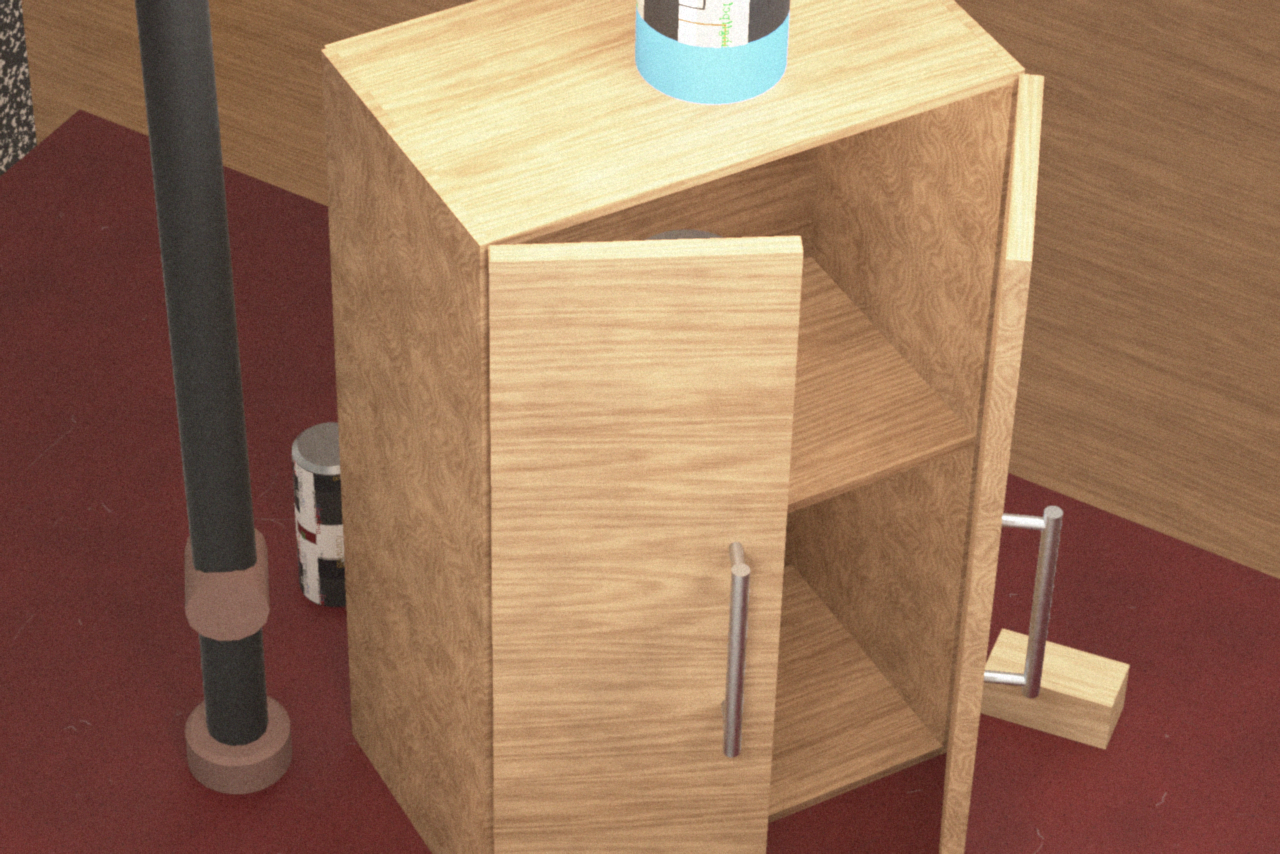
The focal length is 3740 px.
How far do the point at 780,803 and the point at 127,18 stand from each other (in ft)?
7.483

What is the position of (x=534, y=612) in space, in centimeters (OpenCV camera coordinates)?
(-6.2, 10.9, 219.7)

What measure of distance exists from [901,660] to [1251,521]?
56.07 inches

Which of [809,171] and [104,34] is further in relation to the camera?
[104,34]

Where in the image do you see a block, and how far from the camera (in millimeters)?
(1066, 691), 2521 millimeters

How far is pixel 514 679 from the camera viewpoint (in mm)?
2233

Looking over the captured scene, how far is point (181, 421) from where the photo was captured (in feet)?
7.545

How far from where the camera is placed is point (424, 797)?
2.434m

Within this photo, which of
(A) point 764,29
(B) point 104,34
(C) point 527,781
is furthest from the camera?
(B) point 104,34

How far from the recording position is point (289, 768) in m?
2.512

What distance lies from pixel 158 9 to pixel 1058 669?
0.817 metres

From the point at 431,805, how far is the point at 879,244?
1.524 feet

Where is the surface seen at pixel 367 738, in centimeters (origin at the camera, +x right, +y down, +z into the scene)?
(-18.3, 20.9, 250.8)

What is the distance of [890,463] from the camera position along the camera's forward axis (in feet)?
7.618

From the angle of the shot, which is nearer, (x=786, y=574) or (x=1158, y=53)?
(x=786, y=574)

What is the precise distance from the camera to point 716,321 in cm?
205.8

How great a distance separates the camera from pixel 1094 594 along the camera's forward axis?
2.653 m

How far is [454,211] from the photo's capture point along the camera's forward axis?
80.65 inches
